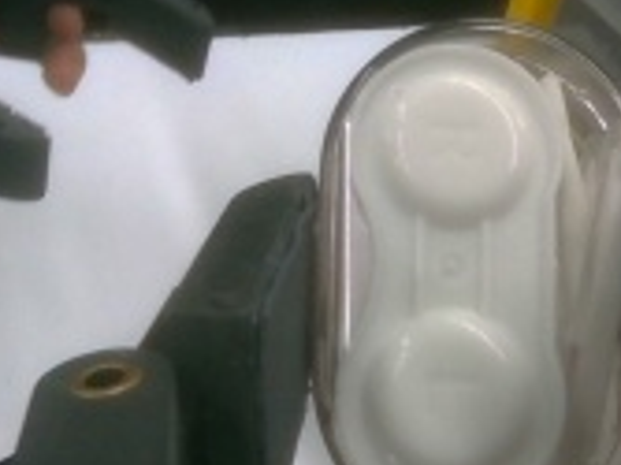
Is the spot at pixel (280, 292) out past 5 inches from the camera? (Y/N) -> N
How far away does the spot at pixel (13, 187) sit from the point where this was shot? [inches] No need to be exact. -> approx. 8 inches
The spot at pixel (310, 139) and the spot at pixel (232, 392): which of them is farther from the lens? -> the spot at pixel (310, 139)
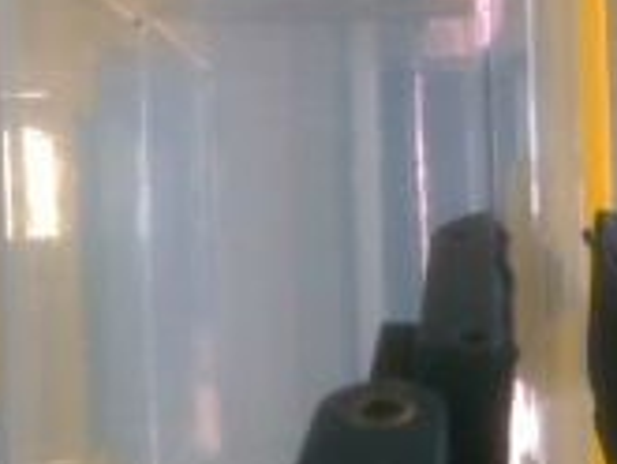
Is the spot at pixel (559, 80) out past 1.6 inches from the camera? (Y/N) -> Y
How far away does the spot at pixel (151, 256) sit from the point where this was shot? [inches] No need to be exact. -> approx. 5 inches
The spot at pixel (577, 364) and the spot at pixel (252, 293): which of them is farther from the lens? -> the spot at pixel (252, 293)
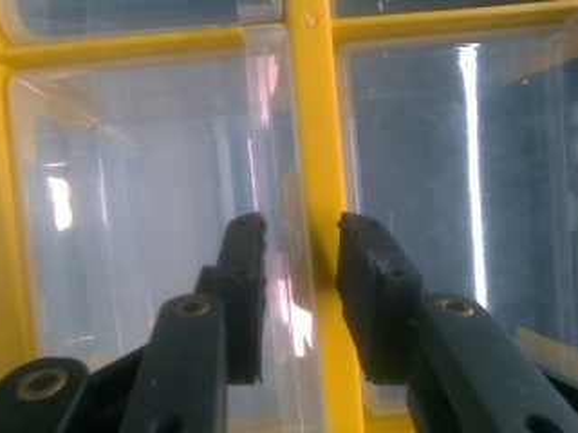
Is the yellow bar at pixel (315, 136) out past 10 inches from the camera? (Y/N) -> N
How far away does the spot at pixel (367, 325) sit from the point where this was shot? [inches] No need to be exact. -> approx. 3 inches
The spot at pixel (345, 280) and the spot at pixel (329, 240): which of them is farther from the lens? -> the spot at pixel (329, 240)
